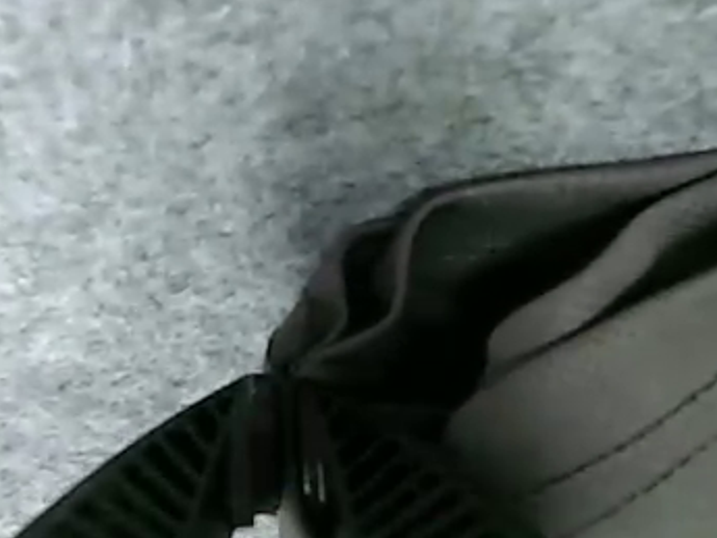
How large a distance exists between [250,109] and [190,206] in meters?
0.017

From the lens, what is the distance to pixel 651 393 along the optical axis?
12.4cm

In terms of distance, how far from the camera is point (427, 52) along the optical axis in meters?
0.103

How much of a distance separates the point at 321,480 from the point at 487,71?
0.165 feet

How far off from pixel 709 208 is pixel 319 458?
0.178ft

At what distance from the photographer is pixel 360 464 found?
0.108m

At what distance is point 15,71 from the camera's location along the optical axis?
3.93 inches

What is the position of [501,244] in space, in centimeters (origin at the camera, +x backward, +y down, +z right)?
(-11.8, -0.3, 1.8)

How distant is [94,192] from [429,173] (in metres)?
0.041

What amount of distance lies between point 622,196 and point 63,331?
7.8 centimetres

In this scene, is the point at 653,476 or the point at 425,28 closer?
the point at 425,28

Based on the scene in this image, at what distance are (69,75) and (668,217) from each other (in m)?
0.070

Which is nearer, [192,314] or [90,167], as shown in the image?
[90,167]

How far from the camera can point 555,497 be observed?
5.19 inches

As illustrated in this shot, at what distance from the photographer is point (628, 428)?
126mm

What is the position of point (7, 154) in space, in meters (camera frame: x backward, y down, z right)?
(-0.108, -0.013, -0.041)

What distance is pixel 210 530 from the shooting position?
10.6cm

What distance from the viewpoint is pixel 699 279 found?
0.116 m

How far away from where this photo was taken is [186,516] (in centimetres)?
10.0

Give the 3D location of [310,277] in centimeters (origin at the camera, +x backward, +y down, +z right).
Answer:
(-12.7, 0.1, -0.6)

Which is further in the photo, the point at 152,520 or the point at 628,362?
the point at 628,362
